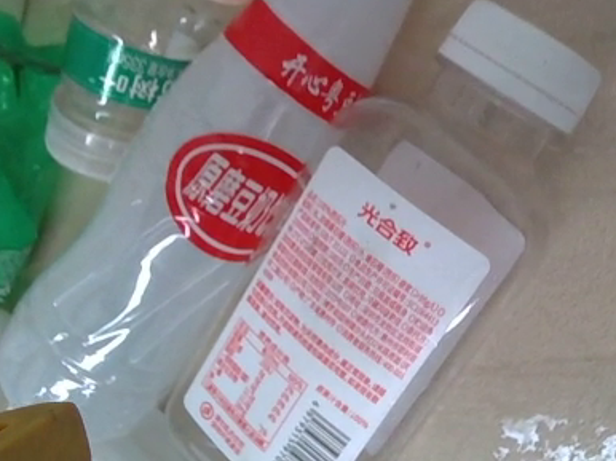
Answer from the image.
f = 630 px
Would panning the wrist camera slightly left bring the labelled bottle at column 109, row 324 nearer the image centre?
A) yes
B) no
A) yes
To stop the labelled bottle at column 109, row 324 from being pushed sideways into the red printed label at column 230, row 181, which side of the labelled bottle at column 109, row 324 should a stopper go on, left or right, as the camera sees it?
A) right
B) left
A) right
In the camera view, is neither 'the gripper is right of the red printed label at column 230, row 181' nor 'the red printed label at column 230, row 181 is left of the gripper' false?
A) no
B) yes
B) yes
